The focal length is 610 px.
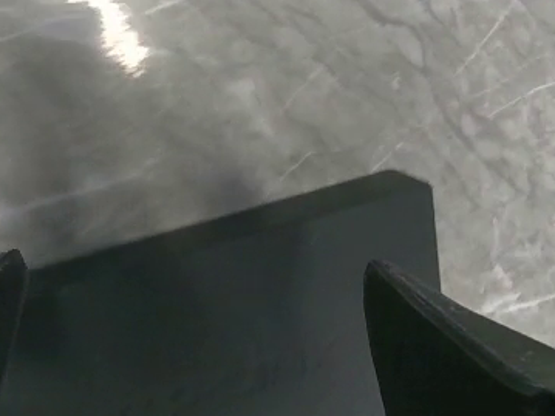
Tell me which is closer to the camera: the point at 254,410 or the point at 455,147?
the point at 254,410

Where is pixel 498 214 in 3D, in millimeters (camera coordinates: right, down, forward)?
(88, 2, 254)

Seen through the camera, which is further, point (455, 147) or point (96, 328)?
point (455, 147)

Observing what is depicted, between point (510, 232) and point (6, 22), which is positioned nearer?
point (6, 22)

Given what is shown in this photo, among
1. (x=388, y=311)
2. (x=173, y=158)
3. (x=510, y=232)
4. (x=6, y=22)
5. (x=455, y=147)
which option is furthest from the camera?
(x=510, y=232)

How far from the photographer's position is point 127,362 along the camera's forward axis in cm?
19.2

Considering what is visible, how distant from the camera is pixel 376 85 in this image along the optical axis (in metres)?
0.220

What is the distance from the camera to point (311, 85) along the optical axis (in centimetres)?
21.1

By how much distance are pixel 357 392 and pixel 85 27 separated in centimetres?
15.7

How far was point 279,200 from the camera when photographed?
0.219m

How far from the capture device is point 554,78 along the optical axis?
0.246m

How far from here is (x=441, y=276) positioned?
25.2 cm

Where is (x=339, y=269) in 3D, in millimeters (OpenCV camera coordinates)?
(20, 21, 209)

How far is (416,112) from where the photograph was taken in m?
0.228

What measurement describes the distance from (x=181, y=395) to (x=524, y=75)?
0.573ft

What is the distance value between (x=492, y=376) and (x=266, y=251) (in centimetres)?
12.0

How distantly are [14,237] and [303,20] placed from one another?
0.120 meters

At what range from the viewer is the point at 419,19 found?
0.219 metres

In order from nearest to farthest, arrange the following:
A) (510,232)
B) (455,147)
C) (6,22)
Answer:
(6,22) → (455,147) → (510,232)

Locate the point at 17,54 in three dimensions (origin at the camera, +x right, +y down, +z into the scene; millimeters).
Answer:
(-79, -47, 176)

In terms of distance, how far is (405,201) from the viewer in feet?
0.695

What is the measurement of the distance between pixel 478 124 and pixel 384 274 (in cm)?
12.6

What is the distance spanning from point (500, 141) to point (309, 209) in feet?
0.288
